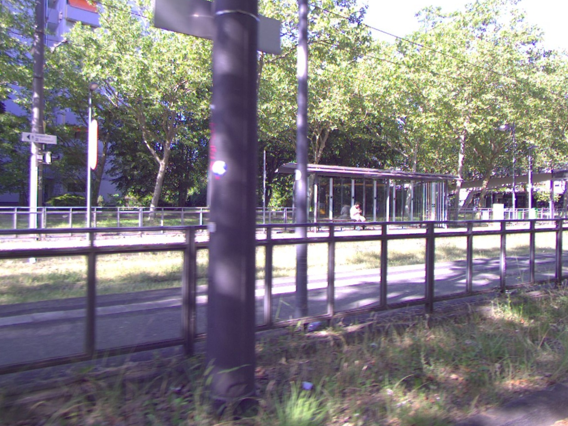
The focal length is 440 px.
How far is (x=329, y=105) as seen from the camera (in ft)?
88.3

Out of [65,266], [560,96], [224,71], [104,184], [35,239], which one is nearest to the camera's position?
[224,71]

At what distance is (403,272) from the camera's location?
7.06 meters

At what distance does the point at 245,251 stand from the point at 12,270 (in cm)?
722

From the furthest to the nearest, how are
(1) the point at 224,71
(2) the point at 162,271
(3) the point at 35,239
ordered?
(3) the point at 35,239
(2) the point at 162,271
(1) the point at 224,71

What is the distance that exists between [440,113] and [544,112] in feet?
46.0

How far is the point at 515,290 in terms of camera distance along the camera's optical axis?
6040mm

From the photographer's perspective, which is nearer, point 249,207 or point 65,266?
point 249,207

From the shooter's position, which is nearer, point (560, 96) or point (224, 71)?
point (224, 71)

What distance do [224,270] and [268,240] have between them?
535 centimetres

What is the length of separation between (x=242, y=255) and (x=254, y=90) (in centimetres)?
102

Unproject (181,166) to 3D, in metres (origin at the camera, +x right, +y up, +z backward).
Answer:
(-8.47, 3.70, -35.78)

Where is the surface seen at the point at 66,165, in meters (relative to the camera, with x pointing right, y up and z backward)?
(-19.64, 4.10, -38.26)

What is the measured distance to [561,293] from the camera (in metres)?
5.93

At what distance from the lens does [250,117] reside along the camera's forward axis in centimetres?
276

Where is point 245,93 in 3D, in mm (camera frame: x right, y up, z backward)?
(-250, 721, -2744)

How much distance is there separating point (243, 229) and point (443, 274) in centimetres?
516

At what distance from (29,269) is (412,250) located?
371 inches

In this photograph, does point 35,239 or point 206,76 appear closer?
point 206,76

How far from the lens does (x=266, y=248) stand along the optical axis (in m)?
3.71

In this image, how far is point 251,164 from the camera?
2759 mm

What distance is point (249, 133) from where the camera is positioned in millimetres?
2781

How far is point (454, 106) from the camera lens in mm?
23258
